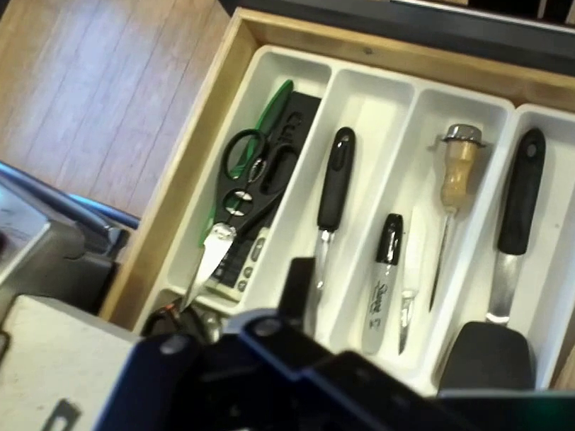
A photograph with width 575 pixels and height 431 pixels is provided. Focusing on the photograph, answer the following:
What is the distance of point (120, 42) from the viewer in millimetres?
1630

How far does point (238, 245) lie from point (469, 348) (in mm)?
249

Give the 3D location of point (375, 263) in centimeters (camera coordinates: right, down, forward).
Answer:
(8.6, 4.7, 50.1)

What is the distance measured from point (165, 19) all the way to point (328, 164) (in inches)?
48.80

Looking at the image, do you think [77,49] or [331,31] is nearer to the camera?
[331,31]

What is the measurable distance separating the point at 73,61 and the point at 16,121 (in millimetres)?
250

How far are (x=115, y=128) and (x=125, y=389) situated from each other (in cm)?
154.6

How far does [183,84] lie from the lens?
1.511 metres

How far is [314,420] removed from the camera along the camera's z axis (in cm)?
9.2

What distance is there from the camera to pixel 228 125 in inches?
22.14

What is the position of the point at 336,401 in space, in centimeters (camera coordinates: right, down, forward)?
(0.8, 3.1, 8.6)

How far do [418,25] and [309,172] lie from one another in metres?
0.175

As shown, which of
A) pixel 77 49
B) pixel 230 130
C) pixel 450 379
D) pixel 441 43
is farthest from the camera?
pixel 77 49

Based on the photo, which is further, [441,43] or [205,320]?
[205,320]

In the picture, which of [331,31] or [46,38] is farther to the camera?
[46,38]

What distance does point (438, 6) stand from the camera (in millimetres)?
465

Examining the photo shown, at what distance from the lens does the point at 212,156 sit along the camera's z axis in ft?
1.837

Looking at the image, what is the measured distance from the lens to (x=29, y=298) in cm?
46.5

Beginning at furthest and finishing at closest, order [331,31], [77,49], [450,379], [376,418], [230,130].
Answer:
[77,49], [230,130], [331,31], [450,379], [376,418]

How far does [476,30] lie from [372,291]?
25.7 centimetres

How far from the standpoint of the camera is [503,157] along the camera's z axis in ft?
1.508

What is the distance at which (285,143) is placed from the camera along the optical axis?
1.843 ft

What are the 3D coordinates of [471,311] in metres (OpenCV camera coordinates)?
(0.171, 0.089, 0.465)
